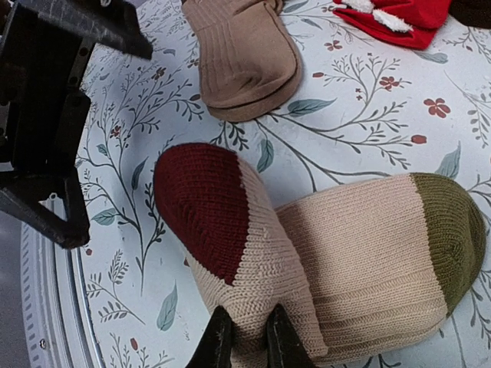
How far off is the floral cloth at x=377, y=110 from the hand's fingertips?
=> 13.2 cm away.
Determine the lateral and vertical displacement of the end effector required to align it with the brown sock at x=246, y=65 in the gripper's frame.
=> It's 0.1 cm to the left and 8.8 cm up.
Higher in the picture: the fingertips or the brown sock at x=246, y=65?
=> In the picture, the brown sock at x=246, y=65 appears higher than the fingertips.
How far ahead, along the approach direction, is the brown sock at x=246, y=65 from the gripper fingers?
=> 14.5 cm in the pointing direction.
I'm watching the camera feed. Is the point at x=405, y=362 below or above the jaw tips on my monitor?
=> In the 2D image, the point at x=405, y=362 is below the jaw tips.
